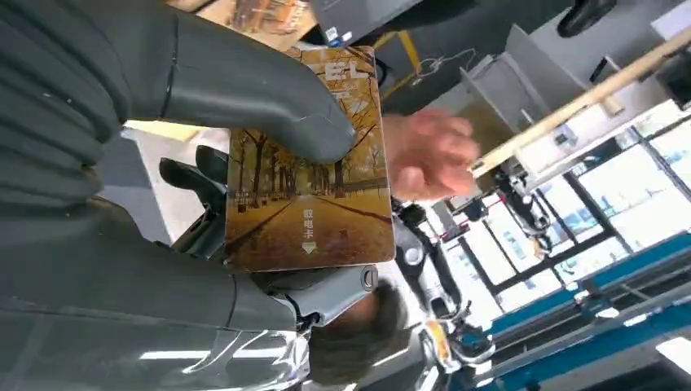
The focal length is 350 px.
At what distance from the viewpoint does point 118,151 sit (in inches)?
66.04

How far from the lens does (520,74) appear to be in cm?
260.2

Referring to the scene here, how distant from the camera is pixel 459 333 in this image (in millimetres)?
1921

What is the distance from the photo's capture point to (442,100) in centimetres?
291.2

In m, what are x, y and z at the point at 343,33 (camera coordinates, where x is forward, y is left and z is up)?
(0.564, 0.004, 0.264)

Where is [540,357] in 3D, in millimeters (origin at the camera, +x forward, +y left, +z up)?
(3731, -2079, -1700)

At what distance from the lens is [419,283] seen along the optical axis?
170.0cm

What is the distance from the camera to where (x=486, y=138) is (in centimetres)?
263.8

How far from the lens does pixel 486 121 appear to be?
8.767ft

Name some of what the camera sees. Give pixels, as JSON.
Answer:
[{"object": "card", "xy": [307, 191]}]

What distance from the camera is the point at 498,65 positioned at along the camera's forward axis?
8.736ft

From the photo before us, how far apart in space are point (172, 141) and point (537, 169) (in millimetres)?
2501
